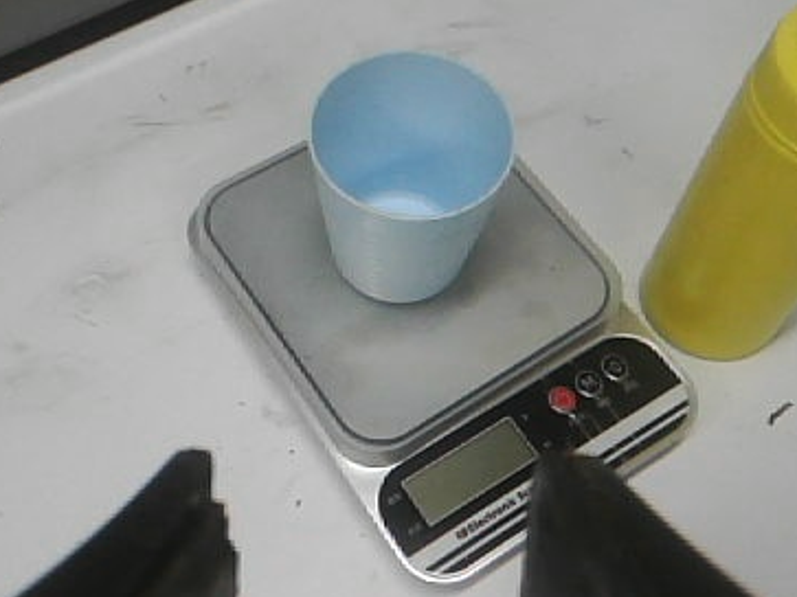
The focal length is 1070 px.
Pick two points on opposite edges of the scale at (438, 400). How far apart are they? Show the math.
Physical size ≈ 14.4 cm
Opposite edges: (304, 407), (578, 228)
Apparent size = sqrt((578 - 304)^2 + (407 - 228)^2) = 327 px
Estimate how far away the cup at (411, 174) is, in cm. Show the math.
Physical size ≈ 9.8 cm
Opposite edges: (411, 53), (411, 301)
Apparent size = 301 - 53 = 248 px
Distance from the camera = focal length * physical size / apparent size = 1070 * 9.8 / 248 = 42.3 cm
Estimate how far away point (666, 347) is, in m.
0.485
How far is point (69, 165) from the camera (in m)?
0.517
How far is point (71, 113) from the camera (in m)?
0.533
